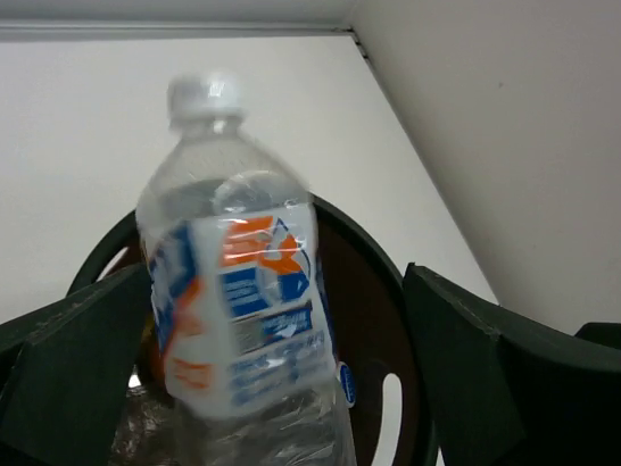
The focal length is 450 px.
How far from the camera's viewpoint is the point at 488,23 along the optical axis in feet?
2.028

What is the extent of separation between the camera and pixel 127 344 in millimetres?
130

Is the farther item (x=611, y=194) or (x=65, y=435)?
(x=611, y=194)

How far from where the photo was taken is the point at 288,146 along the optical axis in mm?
592

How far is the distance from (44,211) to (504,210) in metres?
0.610

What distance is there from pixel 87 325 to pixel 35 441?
2.7cm

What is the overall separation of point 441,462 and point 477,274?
0.891ft

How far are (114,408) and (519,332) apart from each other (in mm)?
104

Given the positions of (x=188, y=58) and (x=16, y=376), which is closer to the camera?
(x=16, y=376)

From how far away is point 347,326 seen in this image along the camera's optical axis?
283 millimetres

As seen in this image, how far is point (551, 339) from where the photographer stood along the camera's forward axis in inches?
3.38

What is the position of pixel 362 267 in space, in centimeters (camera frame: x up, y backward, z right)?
(-2.1, -27.2, 3.1)

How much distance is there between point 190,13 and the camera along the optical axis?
611mm

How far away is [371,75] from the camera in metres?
0.739

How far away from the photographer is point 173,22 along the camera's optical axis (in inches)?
23.29

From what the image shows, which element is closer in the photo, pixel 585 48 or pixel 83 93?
pixel 83 93

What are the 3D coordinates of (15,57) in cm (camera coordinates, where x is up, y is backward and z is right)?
(18.8, -45.7, -31.6)
